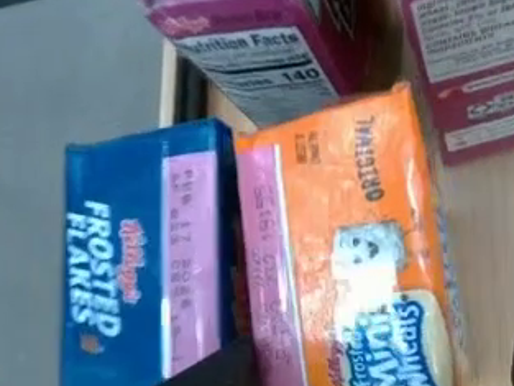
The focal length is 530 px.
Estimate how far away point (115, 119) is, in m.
1.494
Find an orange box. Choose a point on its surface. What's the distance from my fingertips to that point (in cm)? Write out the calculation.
Where the fingertips would meet: pixel (382, 364), depth ≈ 11.0 cm
Orange box: pixel (362, 283), depth ≈ 9.7 cm
Forward = object depth - fingertip depth = 9.7 - 11.0 = -1.3 cm
Right of the fingertips ≈ -0.5 cm
Down from the fingertips ≈ -1.7 cm
Total distance = √(forward² + right² + down²) = √((-1.3)² + (-0.5)² + (-1.7)²) = 2.2 cm
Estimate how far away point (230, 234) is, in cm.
10.7
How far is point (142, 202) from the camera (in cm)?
10.7
